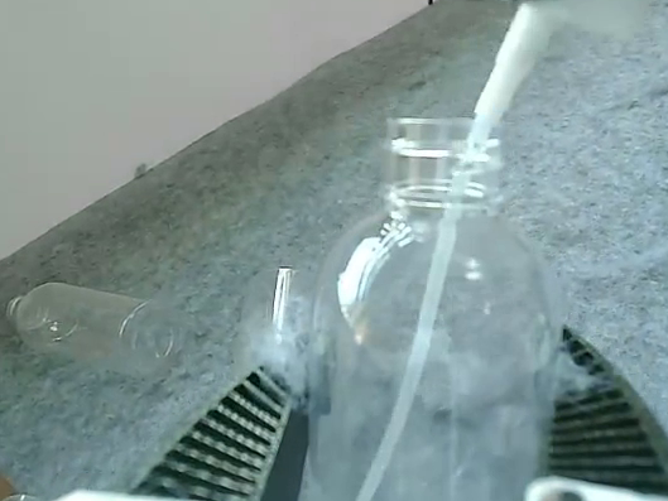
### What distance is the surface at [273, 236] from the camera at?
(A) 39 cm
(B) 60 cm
A

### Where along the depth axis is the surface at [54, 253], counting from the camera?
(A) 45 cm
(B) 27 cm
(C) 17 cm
A

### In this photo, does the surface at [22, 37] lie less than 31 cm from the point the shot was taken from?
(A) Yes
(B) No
B

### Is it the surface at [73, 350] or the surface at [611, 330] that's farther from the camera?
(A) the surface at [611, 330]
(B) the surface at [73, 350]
B

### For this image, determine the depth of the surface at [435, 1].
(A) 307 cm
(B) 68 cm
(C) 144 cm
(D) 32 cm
B

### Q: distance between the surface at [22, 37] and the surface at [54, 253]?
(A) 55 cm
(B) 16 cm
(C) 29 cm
B

